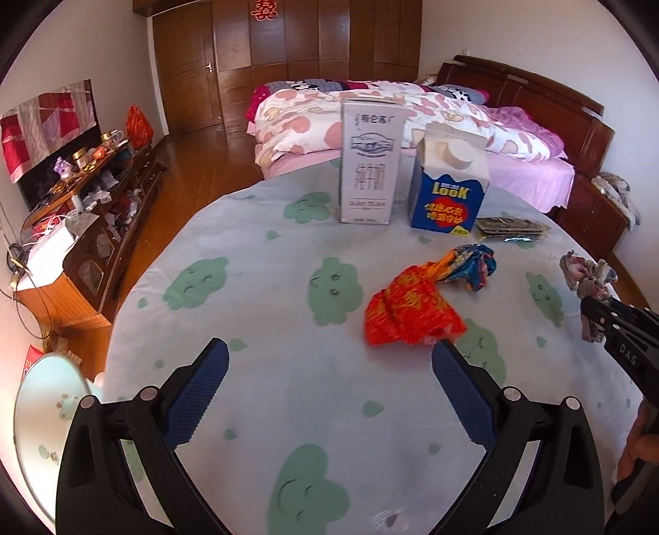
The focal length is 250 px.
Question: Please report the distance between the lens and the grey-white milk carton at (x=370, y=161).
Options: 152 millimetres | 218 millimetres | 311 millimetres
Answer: 218 millimetres

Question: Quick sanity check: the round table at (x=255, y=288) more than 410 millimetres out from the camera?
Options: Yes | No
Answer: No

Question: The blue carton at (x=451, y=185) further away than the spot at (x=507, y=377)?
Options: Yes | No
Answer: Yes

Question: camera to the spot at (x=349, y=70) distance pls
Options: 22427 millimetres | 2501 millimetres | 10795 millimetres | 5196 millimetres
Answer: 2501 millimetres

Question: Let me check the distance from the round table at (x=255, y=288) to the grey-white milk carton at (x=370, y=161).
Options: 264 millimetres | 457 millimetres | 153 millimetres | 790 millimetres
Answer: 153 millimetres

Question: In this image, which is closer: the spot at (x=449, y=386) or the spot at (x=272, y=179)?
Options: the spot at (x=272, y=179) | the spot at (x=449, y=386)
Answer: the spot at (x=449, y=386)

